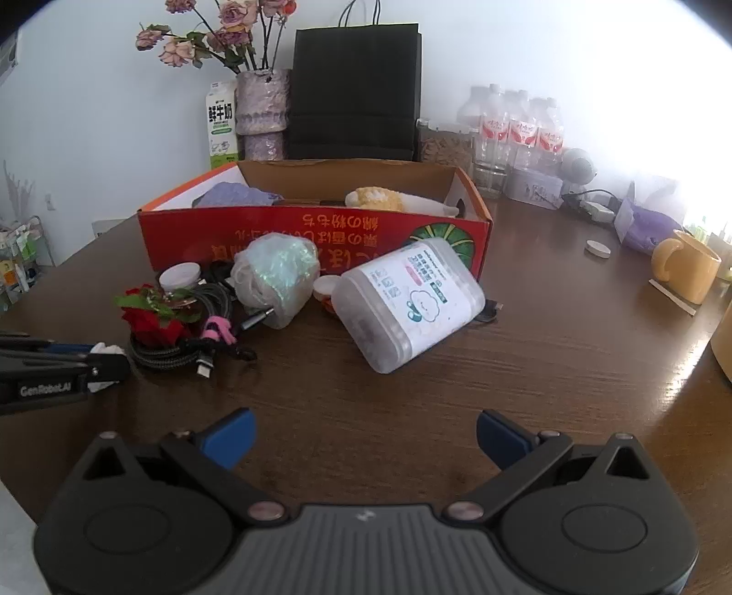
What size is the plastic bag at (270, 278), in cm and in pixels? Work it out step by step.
True span ≈ 6.2 cm
Edges: (247, 306), (306, 238)
Span in pixels = √((306 - 247)² + (306 - 238)²) = 90 px
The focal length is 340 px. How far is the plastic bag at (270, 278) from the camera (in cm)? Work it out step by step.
Depth = focal length · true span / span in pixels = 340 · 6.2 / 90 = 23.4 cm
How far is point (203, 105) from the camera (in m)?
0.685
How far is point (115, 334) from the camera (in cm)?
23.6
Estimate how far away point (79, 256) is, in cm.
37.1
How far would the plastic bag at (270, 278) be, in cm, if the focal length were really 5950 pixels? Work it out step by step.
Depth = focal length · true span / span in pixels = 5950 · 6.2 / 90 = 409.9 cm
